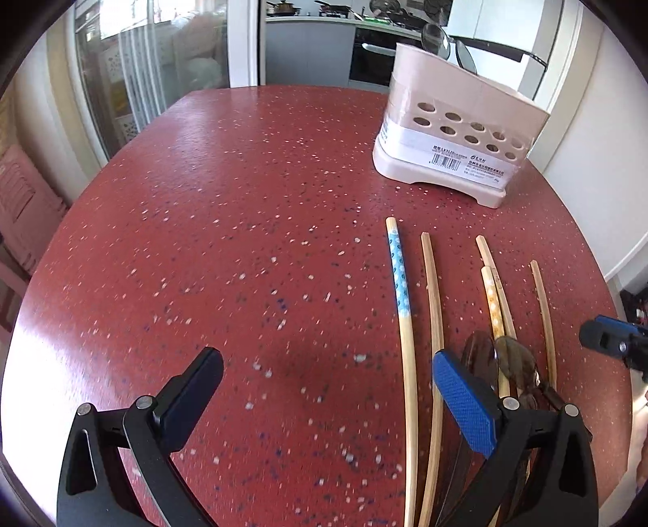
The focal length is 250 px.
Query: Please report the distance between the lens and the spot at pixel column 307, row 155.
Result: It's 23.9 cm away.
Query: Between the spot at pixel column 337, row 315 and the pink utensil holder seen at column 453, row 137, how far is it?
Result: approx 18.0 cm
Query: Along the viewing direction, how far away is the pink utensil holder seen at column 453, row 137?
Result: Maybe 17.3 cm.
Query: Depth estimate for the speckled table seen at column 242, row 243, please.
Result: The speckled table seen at column 242, row 243 sits about 17.0 cm away.
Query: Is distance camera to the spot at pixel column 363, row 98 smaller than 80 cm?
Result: Yep.
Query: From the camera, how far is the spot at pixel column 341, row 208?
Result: The depth is 19.7 cm.
